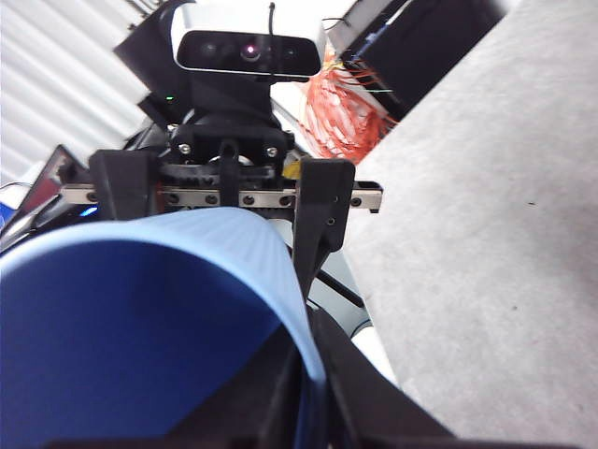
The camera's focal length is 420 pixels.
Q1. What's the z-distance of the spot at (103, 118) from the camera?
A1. It's 2455mm away.

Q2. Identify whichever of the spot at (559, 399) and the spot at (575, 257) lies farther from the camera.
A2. The spot at (575, 257) is the more distant one.

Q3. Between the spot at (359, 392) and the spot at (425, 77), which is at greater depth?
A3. The farther one is the spot at (425, 77).

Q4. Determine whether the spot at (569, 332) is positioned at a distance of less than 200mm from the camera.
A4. Nope.

